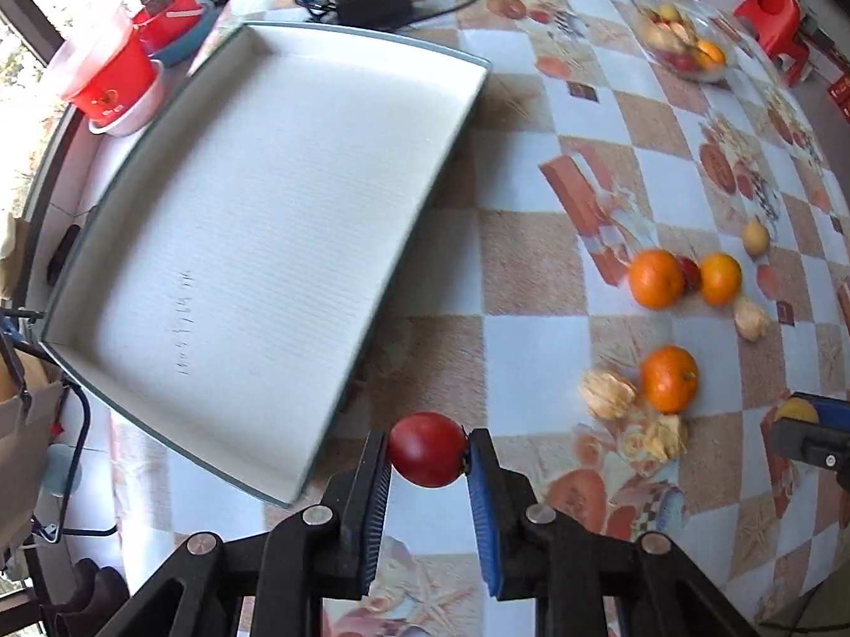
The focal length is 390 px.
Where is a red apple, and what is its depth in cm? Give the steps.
Location: (427, 445)
Opposite edges: (420, 486), (432, 412)
Apparent span = √((432 − 420)² + (486 − 412)²) = 75 px
Real span ≈ 2.2 cm
Distance = focal length × real span ÷ apparent span = 390 × 2.2 ÷ 75 = 11.4 cm
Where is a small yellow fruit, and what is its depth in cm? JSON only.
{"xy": [752, 244], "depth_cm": 21.0}
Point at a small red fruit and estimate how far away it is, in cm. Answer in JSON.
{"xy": [693, 275], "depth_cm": 20.0}
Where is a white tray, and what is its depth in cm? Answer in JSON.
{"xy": [228, 272], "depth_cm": 21.0}
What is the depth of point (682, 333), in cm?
21.3
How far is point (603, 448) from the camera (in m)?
0.203
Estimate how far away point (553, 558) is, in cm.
6.1
